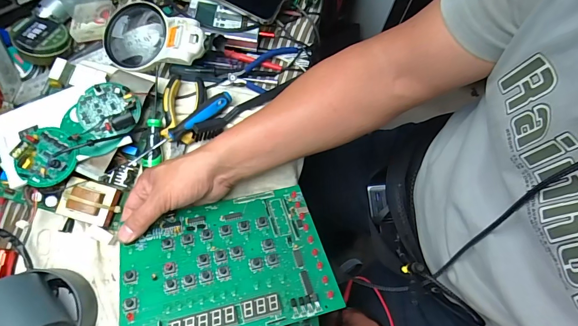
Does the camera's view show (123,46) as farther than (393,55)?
Yes

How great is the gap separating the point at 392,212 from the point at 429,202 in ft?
0.17

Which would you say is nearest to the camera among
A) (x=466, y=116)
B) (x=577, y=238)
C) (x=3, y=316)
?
(x=577, y=238)

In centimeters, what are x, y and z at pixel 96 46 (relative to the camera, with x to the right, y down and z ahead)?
(-27.9, -16.9, 52.1)

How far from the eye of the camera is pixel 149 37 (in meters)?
0.52

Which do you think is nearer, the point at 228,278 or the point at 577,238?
the point at 577,238

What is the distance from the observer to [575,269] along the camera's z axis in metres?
0.25

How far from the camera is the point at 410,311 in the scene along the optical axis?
54.2 cm

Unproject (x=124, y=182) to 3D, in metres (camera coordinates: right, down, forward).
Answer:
(-0.206, 0.025, 0.450)

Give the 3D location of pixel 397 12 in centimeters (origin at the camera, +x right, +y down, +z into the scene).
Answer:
(25.8, -35.7, 85.4)

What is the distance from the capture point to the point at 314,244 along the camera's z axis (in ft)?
1.35

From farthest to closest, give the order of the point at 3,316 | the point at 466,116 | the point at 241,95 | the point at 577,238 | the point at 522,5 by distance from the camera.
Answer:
the point at 241,95
the point at 466,116
the point at 3,316
the point at 522,5
the point at 577,238

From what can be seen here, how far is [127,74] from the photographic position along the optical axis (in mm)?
465

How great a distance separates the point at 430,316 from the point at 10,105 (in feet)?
2.12

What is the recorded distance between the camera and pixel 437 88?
366 mm

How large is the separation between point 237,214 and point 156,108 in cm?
18.7

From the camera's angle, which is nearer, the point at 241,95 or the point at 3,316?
the point at 3,316

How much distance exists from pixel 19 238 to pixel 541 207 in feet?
1.73

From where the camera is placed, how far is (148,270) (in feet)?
1.25

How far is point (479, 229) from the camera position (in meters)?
0.34

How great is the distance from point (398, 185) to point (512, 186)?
167mm

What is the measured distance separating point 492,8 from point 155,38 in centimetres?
43.9

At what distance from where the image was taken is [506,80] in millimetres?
299
